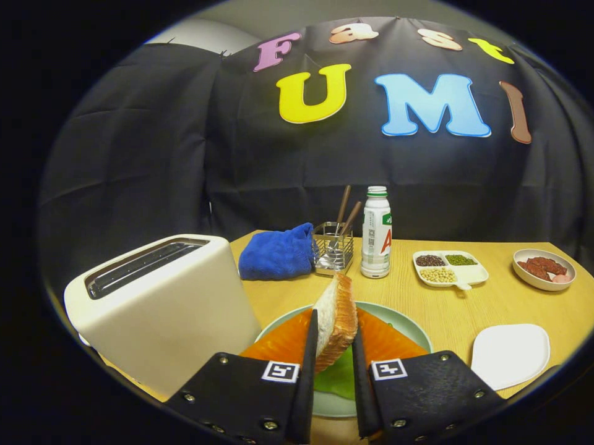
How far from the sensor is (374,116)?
1.777 feet

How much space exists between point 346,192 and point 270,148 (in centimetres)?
44.8

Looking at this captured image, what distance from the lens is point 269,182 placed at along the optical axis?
795 millimetres

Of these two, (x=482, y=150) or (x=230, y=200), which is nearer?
(x=482, y=150)

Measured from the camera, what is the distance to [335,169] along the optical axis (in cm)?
65.1

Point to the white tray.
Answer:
[511, 355]

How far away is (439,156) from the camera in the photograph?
464 mm

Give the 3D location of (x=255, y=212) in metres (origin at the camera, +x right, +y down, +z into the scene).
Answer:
(-0.180, -0.051, 0.867)

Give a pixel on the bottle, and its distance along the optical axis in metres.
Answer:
(376, 232), 0.357 metres

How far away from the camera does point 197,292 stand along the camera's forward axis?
153mm

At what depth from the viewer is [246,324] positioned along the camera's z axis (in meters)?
0.21

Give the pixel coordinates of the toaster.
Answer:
[161, 302]

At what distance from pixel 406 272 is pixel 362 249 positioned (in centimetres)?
12.1

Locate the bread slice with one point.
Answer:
(336,318)

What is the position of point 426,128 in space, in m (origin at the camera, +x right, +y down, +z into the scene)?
(0.372, -0.339, 0.461)

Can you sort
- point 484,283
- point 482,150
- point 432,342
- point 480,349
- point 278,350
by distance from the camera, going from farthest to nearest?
1. point 482,150
2. point 484,283
3. point 432,342
4. point 480,349
5. point 278,350

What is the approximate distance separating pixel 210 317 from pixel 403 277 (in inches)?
14.41

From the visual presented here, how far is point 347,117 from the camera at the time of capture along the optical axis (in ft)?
1.93

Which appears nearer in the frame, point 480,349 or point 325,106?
point 480,349

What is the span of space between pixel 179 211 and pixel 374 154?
0.92 meters

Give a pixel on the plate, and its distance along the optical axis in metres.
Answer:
[408, 321], 0.199 metres

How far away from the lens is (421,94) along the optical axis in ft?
1.41
